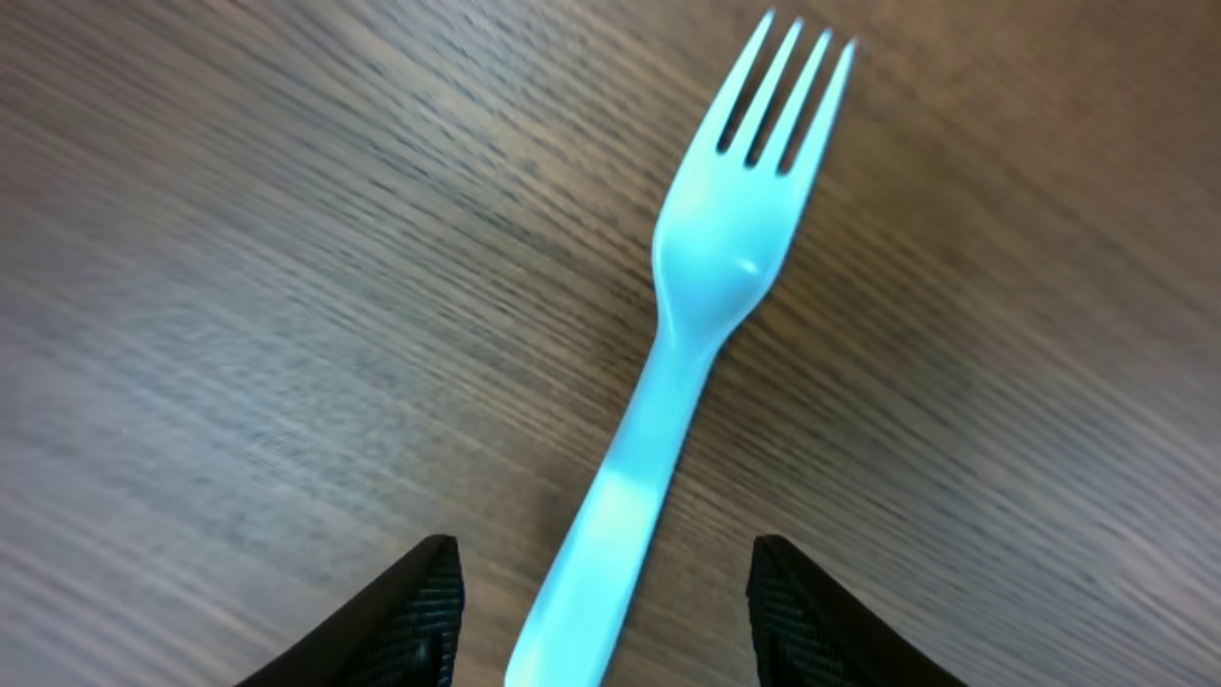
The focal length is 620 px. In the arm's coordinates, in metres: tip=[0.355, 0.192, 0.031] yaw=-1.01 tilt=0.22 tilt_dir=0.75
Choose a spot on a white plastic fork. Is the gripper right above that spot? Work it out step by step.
White plastic fork: pixel (735, 201)
Where the gripper would land: (615, 459)
Gap right in the image ≈ 0.022 m
Gap up in the image ≈ 0.054 m
Image right, in the arm's axes = (cos(yaw), sin(yaw)) = (cos(-1.01), sin(-1.01)) = (0.532, -0.847)
Image up, in the arm's axes = (-sin(yaw), cos(yaw)) = (0.847, 0.532)
Move = gap right × image right + gap up × image up = 0.022 × (0.532, -0.847) + 0.054 × (0.847, 0.532) = (0.057, 0.010) m
New position = tip + move = (0.355, 0.192) + (0.057, 0.010) = (0.412, 0.202) m
Distance to move = √(0.057² + 0.010²) = 0.058 m
Lined up (within 0.02 m)? 0.058 ≥ 0.02, so no
